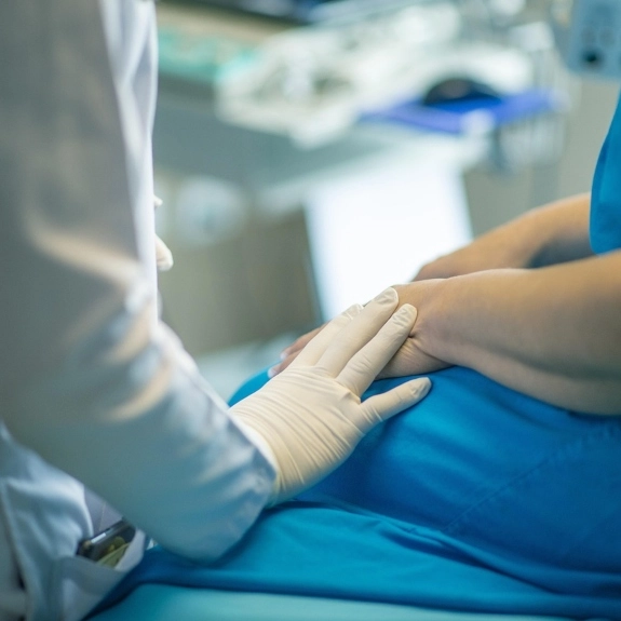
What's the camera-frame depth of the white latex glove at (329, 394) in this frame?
The camera is 106.1 centimeters from the white latex glove at (329, 394).
